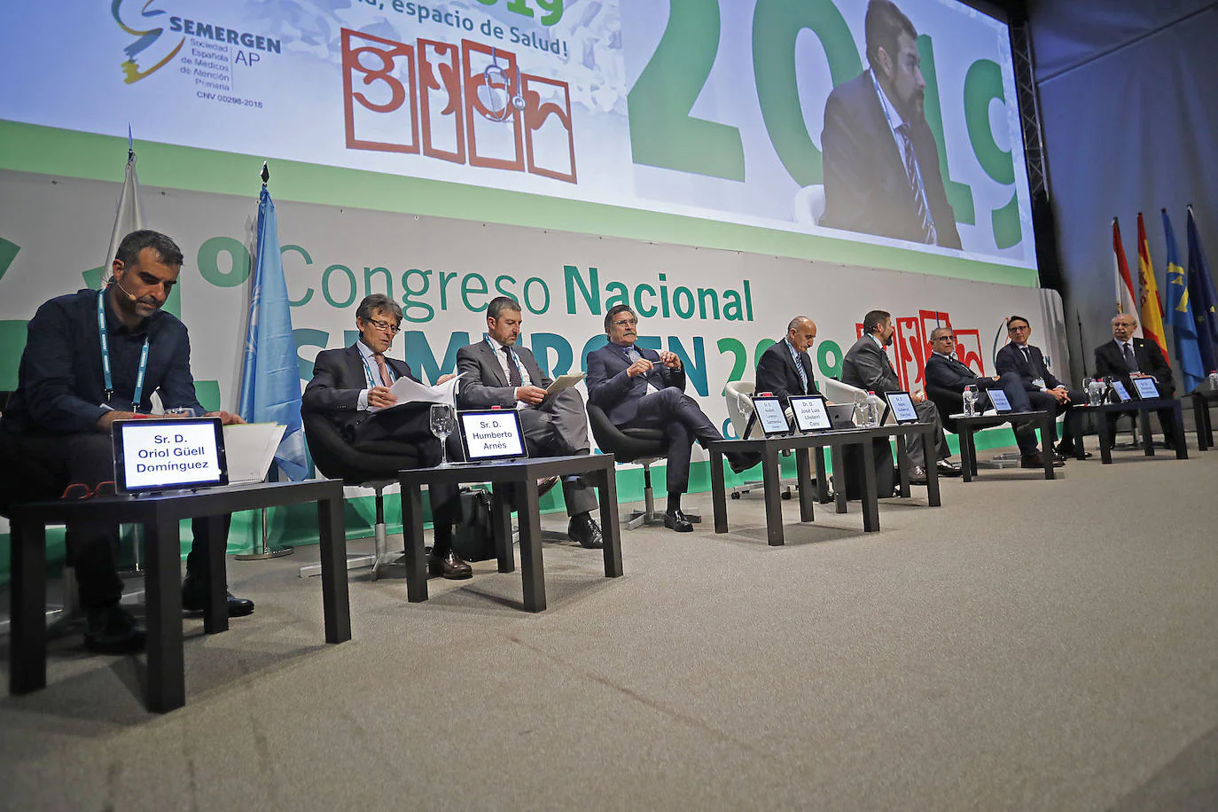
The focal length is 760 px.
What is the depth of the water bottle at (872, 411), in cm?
427.7
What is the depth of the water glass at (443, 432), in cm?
233.2
